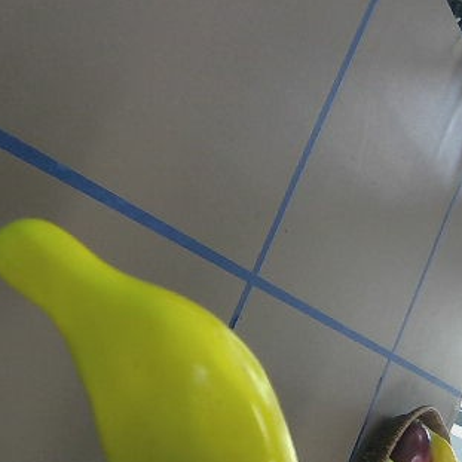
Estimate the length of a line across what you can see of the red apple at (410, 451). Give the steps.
Real span ~ 5.4 cm
Opposite edges: (396, 444), (430, 461)
Span in pixels = sqrt((430 - 396)**2 + (461 - 444)**2) = 38 px
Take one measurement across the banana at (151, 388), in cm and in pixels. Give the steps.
Real span ~ 3.0 cm
Opposite edges: (96, 416), (242, 343)
Span in pixels = sqrt((242 - 96)**2 + (416 - 343)**2) = 163 px
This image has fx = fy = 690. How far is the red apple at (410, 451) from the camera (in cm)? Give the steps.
Distance from the camera = focal length * real span / span in pixels = 690 * 5.4 / 38 = 98.1 cm
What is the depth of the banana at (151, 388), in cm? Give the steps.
Distance from the camera = focal length * real span / span in pixels = 690 * 3.0 / 163 = 12.7 cm
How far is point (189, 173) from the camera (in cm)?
54.5
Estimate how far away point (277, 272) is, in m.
0.674
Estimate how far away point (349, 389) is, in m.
0.861
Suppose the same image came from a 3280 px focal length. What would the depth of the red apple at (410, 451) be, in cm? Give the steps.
Distance from the camera = focal length * real span / span in pixels = 3280 * 5.4 / 38 = 466.1 cm
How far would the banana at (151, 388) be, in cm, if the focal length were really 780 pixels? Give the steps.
Distance from the camera = focal length * real span / span in pixels = 780 * 3.0 / 163 = 14.4 cm
